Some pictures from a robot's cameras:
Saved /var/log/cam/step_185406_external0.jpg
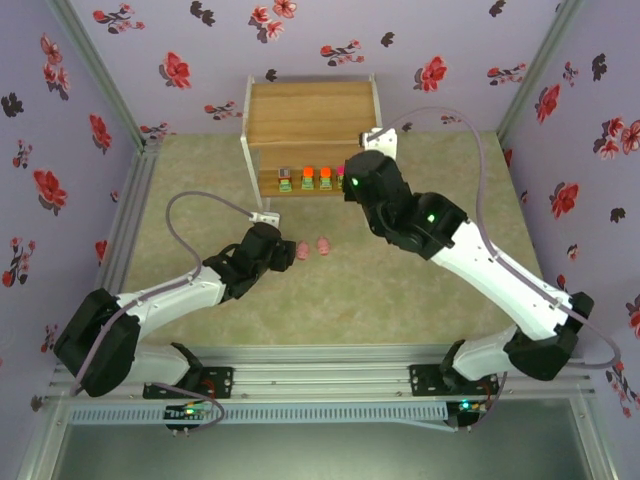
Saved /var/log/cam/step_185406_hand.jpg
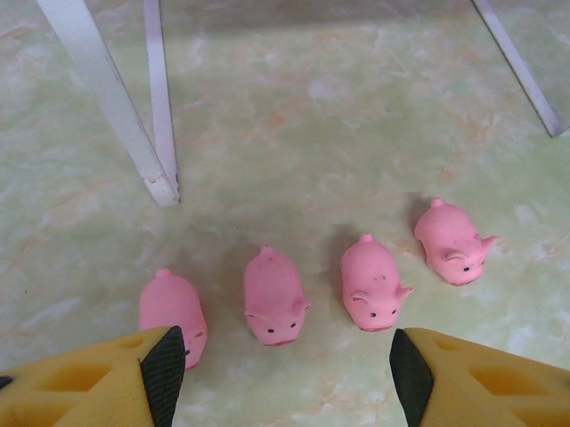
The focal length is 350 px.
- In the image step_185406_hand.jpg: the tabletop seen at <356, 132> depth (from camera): 24cm
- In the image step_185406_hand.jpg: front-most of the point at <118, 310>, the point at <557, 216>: The point at <118, 310>
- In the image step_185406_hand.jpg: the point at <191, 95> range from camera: 25cm
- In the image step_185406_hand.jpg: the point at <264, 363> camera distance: 18cm
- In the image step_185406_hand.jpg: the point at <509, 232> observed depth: 22cm
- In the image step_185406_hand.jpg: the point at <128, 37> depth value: 26cm
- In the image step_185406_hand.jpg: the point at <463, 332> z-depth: 20cm
